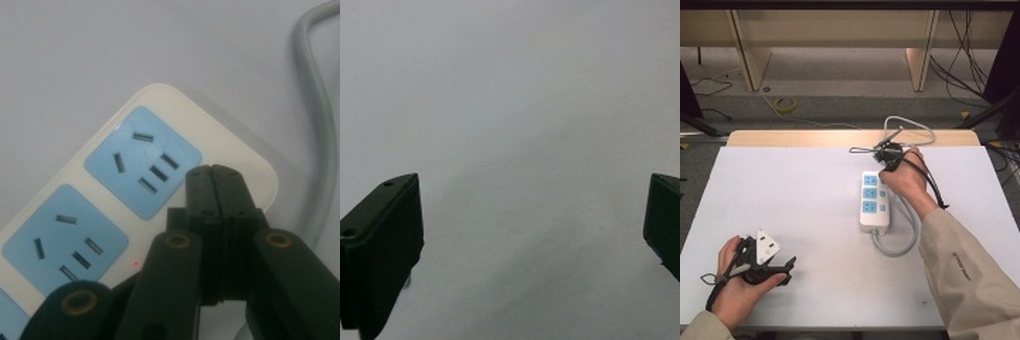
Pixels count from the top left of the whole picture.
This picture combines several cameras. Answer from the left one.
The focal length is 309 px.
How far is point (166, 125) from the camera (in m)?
0.123
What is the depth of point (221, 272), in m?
0.081
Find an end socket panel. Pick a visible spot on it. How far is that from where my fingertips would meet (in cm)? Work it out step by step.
Where the fingertips would meet: at (207, 193), depth: about 11.2 cm
End socket panel: at (142, 162), depth: about 12.0 cm
Forward = object depth - fingertip depth = 12.0 - 11.2 = 0.8 cm
Right of the fingertips: about -2.5 cm
Down from the fingertips: about -1.2 cm
Straight-line distance = sqrt(forward^2 + right^2 + down^2) = sqrt(0.8^2 + (-2.5)^2 + (-1.2)^2) = 2.9 cm
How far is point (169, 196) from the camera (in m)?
0.117
